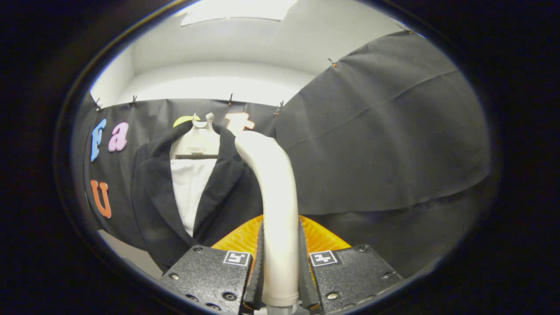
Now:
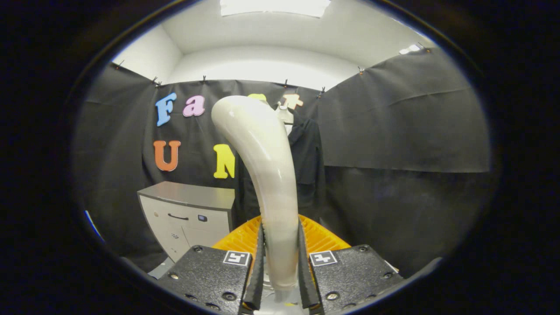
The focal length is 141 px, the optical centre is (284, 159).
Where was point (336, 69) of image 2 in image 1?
[292, 83]
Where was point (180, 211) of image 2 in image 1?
out of view
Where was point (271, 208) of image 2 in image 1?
moved
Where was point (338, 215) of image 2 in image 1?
hidden
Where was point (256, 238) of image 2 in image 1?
on the gripper
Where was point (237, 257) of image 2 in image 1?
on the gripper
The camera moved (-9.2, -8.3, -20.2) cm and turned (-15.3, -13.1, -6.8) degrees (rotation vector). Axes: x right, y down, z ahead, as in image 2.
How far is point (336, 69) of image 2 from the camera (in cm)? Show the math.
Match in image 1: (292, 83)
Lens distortion: too large to triangulate
Depth by eye: about 113.7 cm
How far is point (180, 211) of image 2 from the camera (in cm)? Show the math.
Match in image 1: out of view, so can't triangulate
Depth by eye: about 44.3 cm
